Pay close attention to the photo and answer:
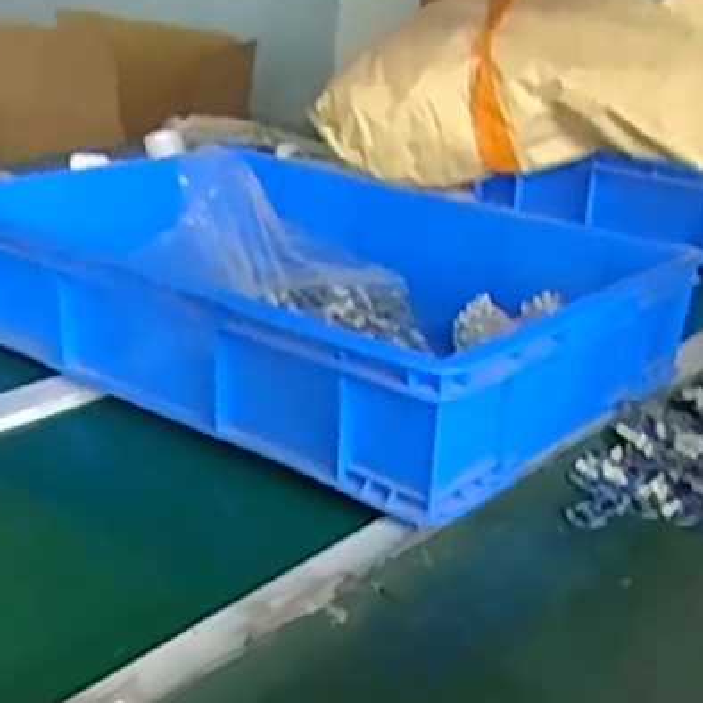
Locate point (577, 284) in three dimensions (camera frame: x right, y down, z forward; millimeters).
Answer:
(209, -62, 1005)

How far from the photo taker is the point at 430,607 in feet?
2.06

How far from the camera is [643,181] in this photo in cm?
138.2

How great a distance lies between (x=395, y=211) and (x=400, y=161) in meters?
0.33

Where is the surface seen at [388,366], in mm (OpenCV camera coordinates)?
(23, 10, 692)

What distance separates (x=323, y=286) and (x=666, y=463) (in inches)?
13.31

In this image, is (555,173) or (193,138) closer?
(555,173)

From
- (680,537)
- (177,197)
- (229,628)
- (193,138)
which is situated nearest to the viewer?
(229,628)

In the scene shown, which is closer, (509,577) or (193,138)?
(509,577)

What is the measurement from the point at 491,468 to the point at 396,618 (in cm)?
17.3

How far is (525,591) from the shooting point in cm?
66.3

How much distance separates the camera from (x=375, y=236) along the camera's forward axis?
3.517 ft

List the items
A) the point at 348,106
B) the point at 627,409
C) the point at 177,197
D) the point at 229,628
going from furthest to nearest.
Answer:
the point at 348,106 → the point at 177,197 → the point at 627,409 → the point at 229,628

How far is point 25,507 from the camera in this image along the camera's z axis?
39.07 inches

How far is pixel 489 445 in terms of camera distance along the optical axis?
0.75 m

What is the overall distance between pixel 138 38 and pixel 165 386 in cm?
170.1

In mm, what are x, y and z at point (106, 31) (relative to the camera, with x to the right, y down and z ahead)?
(-525, -686, 2388)

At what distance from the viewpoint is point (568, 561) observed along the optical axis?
0.70 meters

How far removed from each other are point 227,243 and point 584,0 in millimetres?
609

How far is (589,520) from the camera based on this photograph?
0.75 m

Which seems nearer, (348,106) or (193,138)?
(348,106)

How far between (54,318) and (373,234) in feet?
1.07

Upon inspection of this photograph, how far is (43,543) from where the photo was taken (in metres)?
1.00
